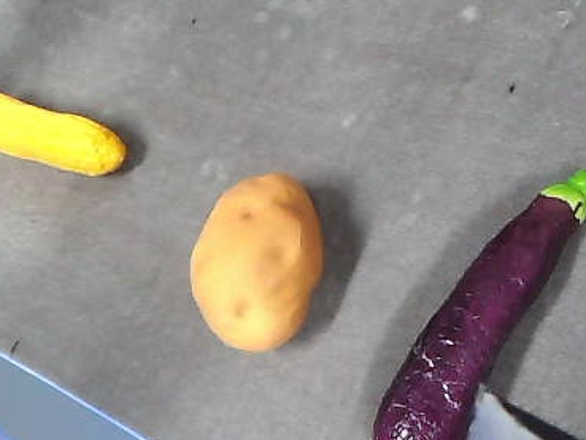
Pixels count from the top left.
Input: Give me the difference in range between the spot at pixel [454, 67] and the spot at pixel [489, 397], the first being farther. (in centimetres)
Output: ~28.0 cm
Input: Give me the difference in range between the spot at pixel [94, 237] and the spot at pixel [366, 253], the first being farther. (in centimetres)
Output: ~6.5 cm
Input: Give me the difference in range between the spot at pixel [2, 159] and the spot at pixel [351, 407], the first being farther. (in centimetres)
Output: ~14.9 cm
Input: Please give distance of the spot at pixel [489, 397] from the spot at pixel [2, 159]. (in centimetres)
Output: ~45.5 cm
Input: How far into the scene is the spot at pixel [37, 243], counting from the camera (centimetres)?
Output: ~46.7 cm
